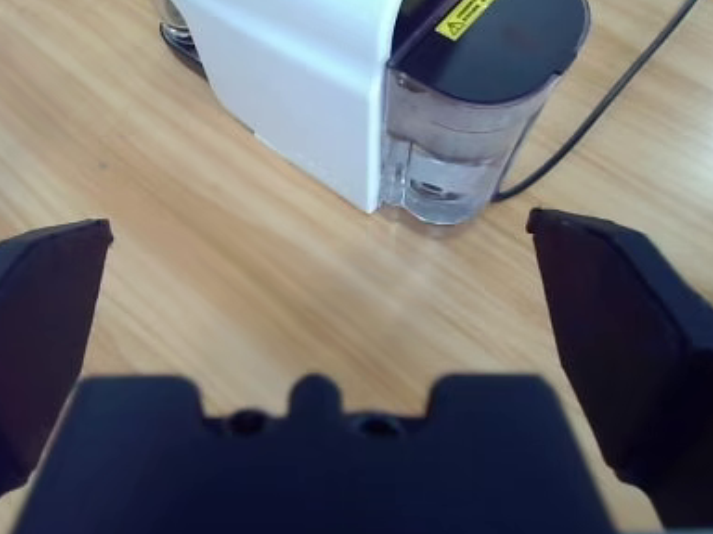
Prompt: Pick the nearer of pixel 695,316 and pixel 426,106.
Response: pixel 695,316

Prompt: How far into the scene is pixel 112,160, counting from the camera?
Response: about 449 millimeters

Prompt: Measured from the camera, is pixel 216,32 farther than pixel 654,25? Yes or no?
Response: no

Prompt: please estimate depth for pixel 294,125
Response: about 385 millimeters

Prompt: How far is pixel 338,323 from me, looking through this camera?
Response: about 397 millimeters

Prompt: Give an estimate of the distance between pixel 216,32 and pixel 338,323.
Response: about 217 millimeters

Prompt: Distance between pixel 695,316 and pixel 112,160 please
Response: about 457 millimeters

